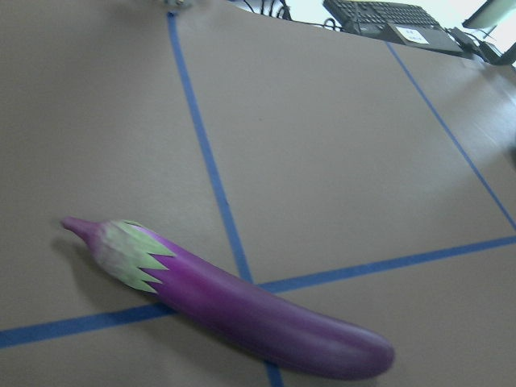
- Is the eggplant at 298,339's width under 0.7 inches? Write 1 for yes and 0 for no.
- 0
- What is the longest dimension of the eggplant at 298,339? A rough figure will do. Use a full sentence.
- The span of the eggplant at 298,339 along its longest direction is 9 inches.
- Checking: how far is the eggplant at 298,339 from my camera right now? A rough figure will do. Use a full sentence.
- The eggplant at 298,339 is at a depth of 10 inches.
